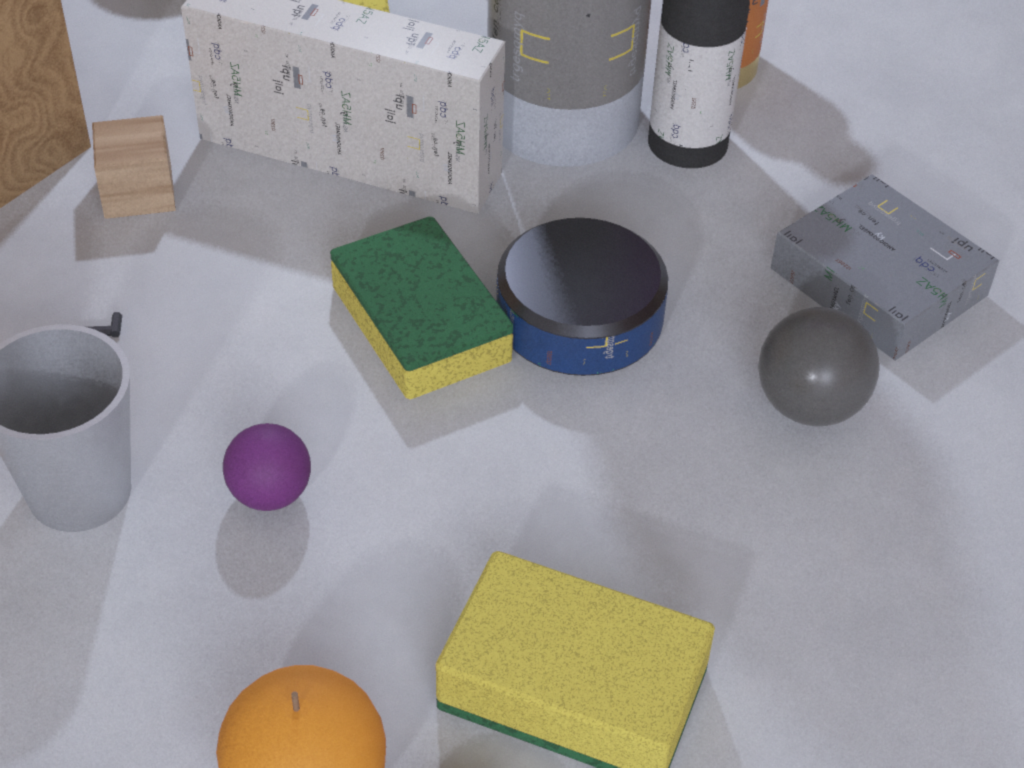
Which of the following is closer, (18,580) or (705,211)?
(18,580)

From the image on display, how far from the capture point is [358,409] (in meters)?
0.820

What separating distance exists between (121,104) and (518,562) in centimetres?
41.2

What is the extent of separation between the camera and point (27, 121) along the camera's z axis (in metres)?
0.896

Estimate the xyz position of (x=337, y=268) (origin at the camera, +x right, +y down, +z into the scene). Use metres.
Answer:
(-0.088, -0.058, 0.853)

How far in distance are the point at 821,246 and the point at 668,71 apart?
0.421ft

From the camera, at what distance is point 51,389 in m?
0.766

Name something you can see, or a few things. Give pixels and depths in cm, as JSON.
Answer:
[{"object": "ball", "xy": [266, 467], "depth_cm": 74.9}]

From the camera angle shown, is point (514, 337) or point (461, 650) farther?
point (514, 337)

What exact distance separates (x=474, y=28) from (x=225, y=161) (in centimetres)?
18.6

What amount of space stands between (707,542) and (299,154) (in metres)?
0.328

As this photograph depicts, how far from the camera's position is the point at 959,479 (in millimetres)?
800

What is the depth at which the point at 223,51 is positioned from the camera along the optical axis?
0.898 metres

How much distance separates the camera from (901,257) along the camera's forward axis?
0.862 metres

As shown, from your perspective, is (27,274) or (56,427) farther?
(27,274)

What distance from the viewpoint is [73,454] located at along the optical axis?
2.354 ft

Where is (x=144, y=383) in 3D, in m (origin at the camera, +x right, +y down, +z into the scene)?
(-0.179, 0.000, 0.828)

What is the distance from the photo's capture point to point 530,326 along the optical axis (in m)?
0.820
